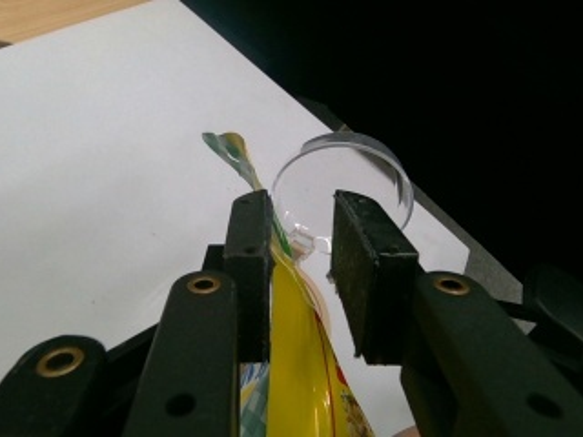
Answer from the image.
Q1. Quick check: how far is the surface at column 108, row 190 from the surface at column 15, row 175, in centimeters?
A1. 6.8 cm

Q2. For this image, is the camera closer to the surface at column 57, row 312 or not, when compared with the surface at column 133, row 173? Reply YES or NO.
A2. YES

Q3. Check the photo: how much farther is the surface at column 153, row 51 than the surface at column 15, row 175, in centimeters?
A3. 14.0 cm

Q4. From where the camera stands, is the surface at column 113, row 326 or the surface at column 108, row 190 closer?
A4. the surface at column 113, row 326

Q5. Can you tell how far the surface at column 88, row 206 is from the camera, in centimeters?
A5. 30.4 cm

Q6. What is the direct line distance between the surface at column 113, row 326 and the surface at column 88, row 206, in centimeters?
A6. 10.0 cm

